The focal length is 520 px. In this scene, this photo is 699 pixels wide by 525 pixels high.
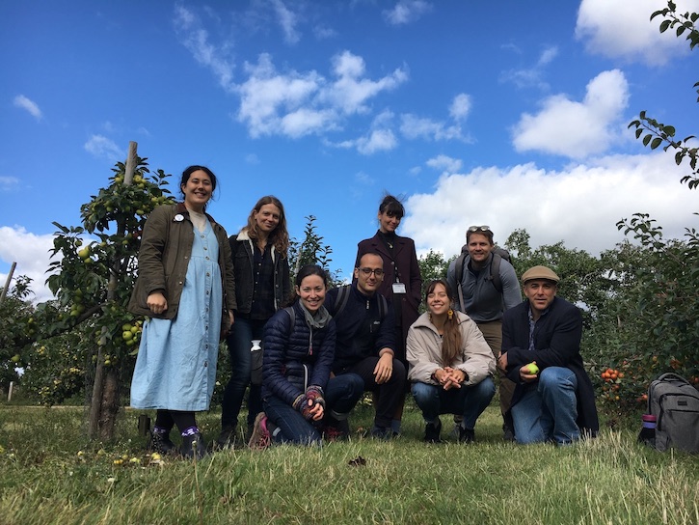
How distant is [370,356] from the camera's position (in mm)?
4570

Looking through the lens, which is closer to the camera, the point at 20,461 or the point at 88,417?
the point at 20,461

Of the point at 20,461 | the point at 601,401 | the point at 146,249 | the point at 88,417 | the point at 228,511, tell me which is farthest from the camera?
the point at 601,401

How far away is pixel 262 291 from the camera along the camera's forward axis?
4321 mm

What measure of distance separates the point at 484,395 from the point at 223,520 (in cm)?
302

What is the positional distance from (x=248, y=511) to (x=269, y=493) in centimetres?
24

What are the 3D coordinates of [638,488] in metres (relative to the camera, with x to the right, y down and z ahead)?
(1.15, 0.90, 2.06)

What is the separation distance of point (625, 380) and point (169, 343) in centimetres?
509

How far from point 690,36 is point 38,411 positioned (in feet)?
35.3

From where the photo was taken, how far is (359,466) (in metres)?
2.69

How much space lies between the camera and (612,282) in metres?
18.1

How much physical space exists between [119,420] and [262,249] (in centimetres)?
195

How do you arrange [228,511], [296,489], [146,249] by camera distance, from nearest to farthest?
[228,511] < [296,489] < [146,249]

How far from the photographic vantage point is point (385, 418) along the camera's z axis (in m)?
4.48

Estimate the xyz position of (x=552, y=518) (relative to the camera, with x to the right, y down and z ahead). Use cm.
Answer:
(69, 87, 175)

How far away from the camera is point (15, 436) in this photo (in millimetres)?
4272

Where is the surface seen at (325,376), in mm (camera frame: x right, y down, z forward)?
(-186, 883, 3992)

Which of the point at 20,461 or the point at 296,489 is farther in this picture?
the point at 20,461

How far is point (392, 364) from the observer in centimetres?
444

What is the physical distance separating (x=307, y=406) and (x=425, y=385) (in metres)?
1.14

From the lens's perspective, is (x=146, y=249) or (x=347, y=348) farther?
(x=347, y=348)

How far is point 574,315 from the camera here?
4.10m

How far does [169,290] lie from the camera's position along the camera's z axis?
11.7 feet
